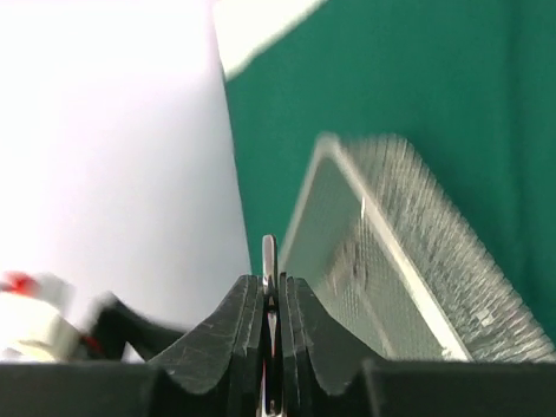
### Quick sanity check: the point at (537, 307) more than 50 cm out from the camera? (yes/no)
no

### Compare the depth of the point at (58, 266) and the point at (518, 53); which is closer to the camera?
the point at (518, 53)

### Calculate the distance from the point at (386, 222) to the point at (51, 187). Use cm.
roughly 62 cm

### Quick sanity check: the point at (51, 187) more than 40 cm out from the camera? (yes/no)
yes

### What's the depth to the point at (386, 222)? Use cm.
roughly 29 cm

